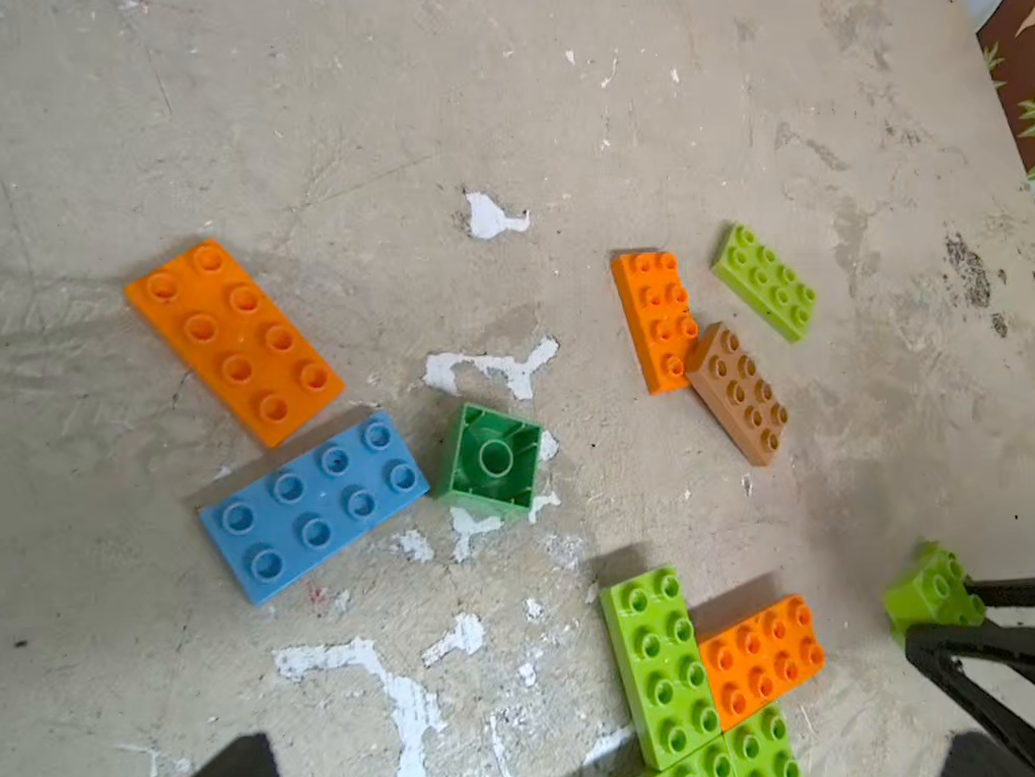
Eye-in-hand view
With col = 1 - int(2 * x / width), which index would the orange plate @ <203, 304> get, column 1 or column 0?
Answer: column 1
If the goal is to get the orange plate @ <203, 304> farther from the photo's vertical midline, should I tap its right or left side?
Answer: right
